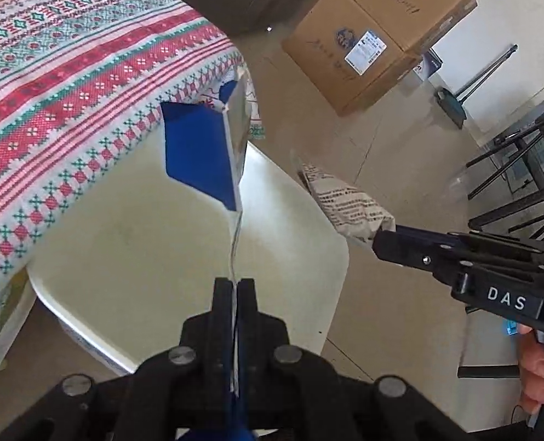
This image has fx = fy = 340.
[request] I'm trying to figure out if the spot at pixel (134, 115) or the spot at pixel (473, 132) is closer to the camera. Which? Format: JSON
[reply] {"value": "spot at pixel (134, 115)"}
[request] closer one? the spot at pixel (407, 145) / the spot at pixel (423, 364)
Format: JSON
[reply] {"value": "spot at pixel (423, 364)"}
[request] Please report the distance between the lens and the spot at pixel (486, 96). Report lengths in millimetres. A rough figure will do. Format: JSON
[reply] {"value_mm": 2141}
